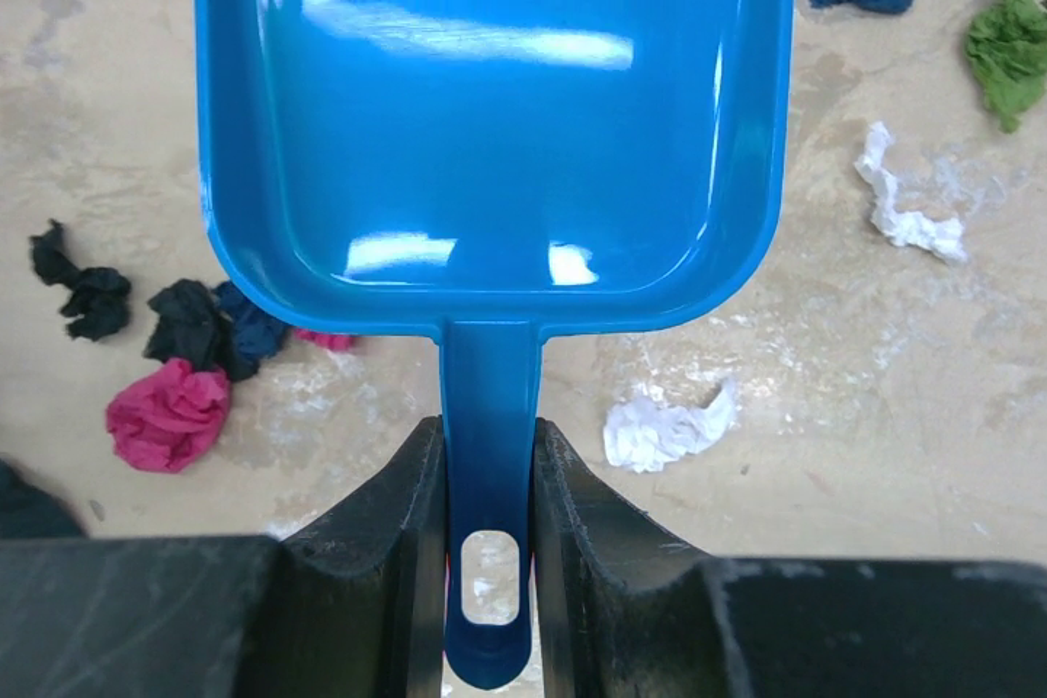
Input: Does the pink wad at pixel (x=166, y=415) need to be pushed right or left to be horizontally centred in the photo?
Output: right
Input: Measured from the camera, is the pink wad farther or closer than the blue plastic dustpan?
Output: farther
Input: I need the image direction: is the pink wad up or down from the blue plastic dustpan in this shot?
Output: down
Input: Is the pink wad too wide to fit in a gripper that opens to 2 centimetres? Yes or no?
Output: yes
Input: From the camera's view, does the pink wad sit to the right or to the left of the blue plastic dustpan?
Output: left
